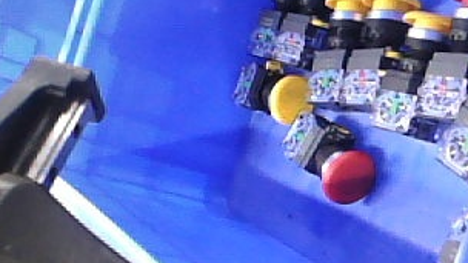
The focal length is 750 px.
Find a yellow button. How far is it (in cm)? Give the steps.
Pixel: (290, 93)
Opposite edges: (286, 76), (292, 121)
Span in the image = sqrt((292 - 286)**2 + (121 - 76)**2) = 45 px
Physical span ~ 3.2 cm
Distance from the camera = focal length * physical span / span in the image = 750 * 3.2 / 45 = 53.3 cm
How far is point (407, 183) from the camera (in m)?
0.433
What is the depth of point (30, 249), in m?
0.173
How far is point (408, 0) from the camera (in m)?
0.440
